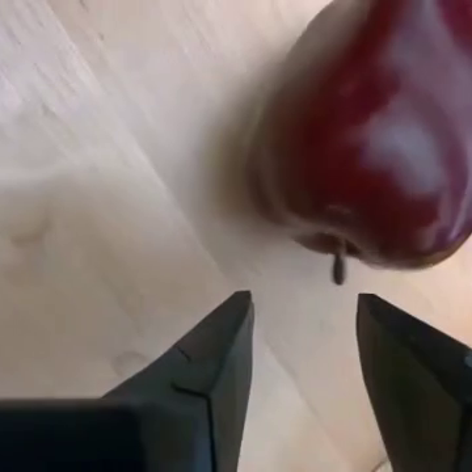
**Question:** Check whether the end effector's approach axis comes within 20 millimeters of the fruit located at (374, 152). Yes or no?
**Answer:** No

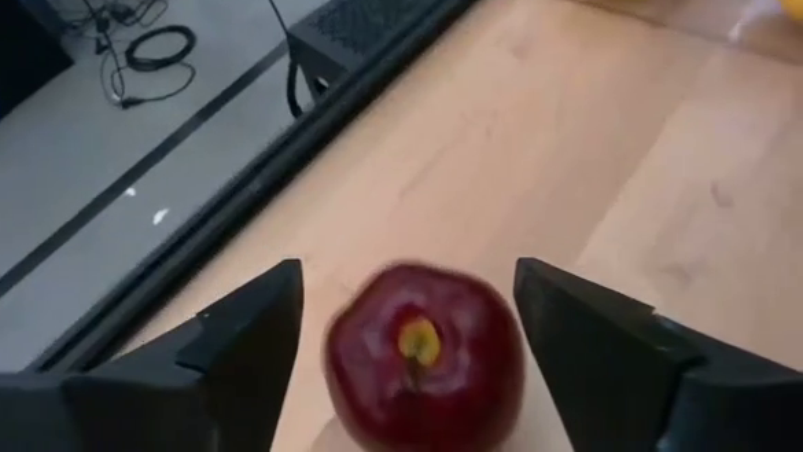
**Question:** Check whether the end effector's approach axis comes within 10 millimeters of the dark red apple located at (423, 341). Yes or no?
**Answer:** No

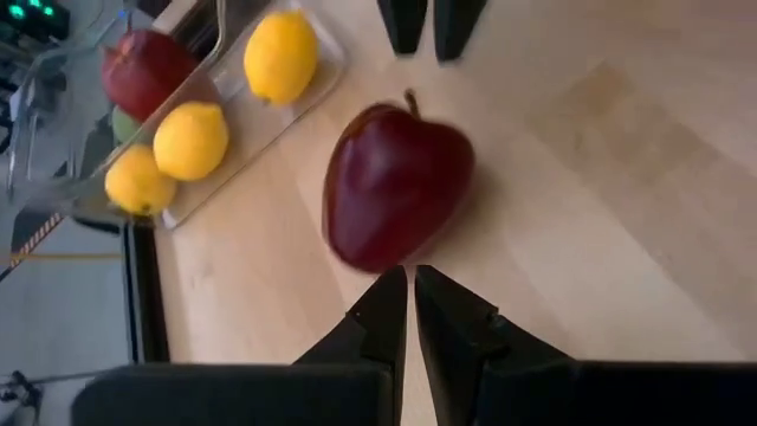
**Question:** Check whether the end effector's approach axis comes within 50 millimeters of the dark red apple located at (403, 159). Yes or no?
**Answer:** Yes

